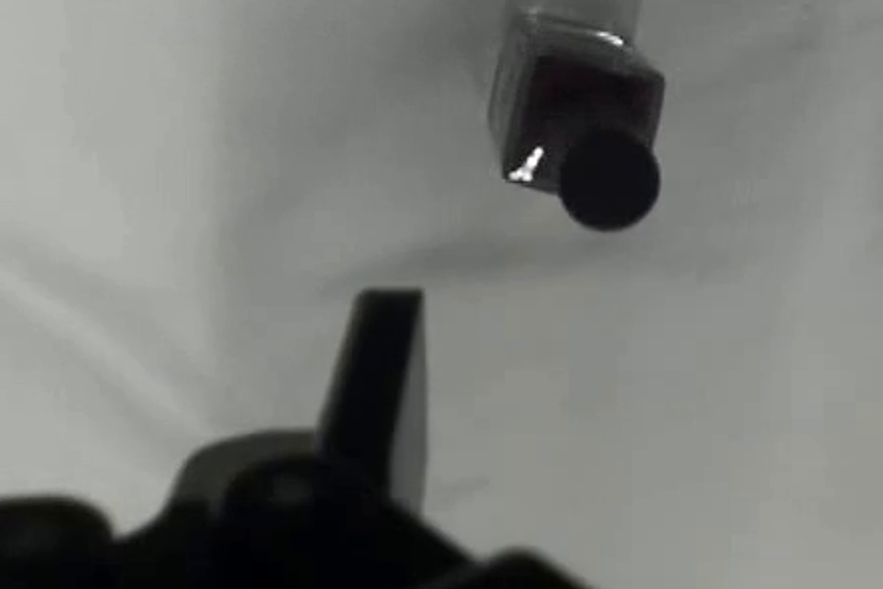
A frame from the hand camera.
**Question:** If you start at the black cap near [611, 174] and move toward the small dark nail-polish bottle near [577, 84] in the picture, do you go down or up?
**Answer:** up

**Question:** In which horizontal direction must the black cap near [611, 174] be translated to be centred in the frame?
**Answer:** left

**Question:** Would the black cap near [611, 174] turn out narrow enough for fingers spreading to 0.039 m?
**Answer:** Yes

